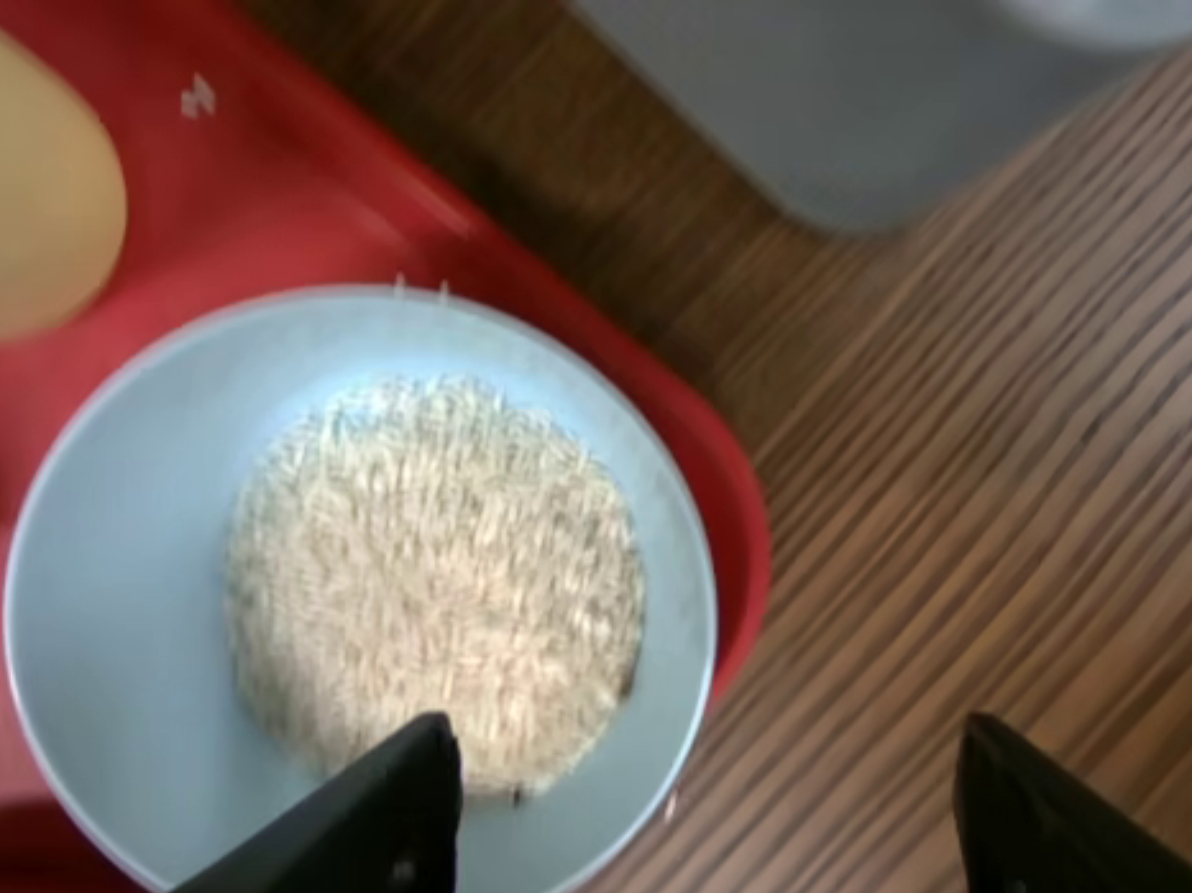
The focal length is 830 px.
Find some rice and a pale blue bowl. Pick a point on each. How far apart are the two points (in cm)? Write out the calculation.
Rice: pixel (438, 584), depth: about 17.4 cm
Pale blue bowl: pixel (170, 776), depth: about 15.5 cm
Gap in the image plane: about 5.6 cm
Depth gap = 17.4 - 15.5 = 1.9 cm
Total distance = sqrt(gap in the image plane^2 + depth gap^2) = sqrt(5.6^2 + 1.9^2) = 5.9 cm
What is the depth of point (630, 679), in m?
0.181
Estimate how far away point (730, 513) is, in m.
0.187
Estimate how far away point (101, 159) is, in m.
0.162
